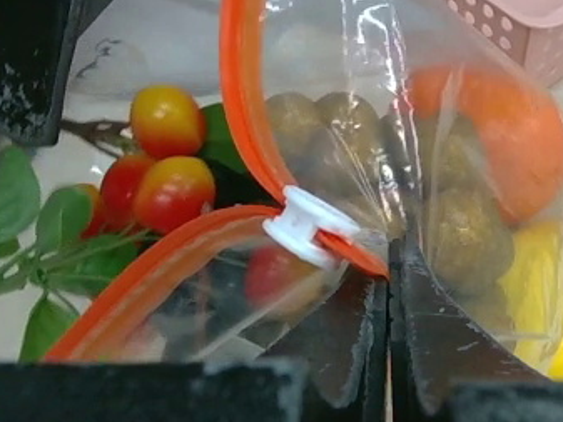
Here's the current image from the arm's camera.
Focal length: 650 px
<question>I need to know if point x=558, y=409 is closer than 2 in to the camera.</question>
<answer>yep</answer>
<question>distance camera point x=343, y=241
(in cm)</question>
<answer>~11.9 cm</answer>
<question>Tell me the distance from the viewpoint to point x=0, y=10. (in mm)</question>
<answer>~190 mm</answer>
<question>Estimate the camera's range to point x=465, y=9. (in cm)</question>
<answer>~37.6 cm</answer>
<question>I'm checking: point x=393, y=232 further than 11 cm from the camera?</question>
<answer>yep</answer>
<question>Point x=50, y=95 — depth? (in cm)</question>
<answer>~21.3 cm</answer>
